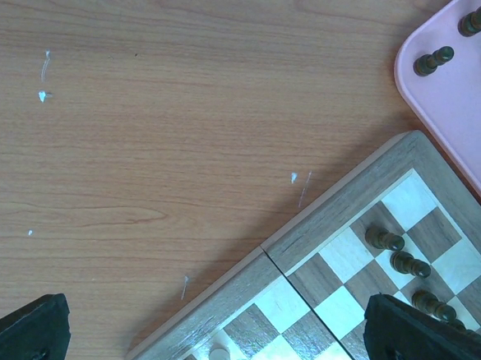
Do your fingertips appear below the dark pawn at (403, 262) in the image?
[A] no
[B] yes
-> [B]
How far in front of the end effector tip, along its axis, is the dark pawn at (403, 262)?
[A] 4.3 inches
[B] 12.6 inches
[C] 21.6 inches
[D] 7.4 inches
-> [A]
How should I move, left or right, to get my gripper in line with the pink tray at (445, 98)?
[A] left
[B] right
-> [B]
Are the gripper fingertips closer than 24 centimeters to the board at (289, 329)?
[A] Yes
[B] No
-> [A]
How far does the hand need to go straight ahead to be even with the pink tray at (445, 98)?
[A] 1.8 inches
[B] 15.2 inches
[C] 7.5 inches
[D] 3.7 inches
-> [C]
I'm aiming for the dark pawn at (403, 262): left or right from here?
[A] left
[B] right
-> [B]
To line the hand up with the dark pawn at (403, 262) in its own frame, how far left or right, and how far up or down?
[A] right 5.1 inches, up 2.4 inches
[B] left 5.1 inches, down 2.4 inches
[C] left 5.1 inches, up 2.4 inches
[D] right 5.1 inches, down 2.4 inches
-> [D]
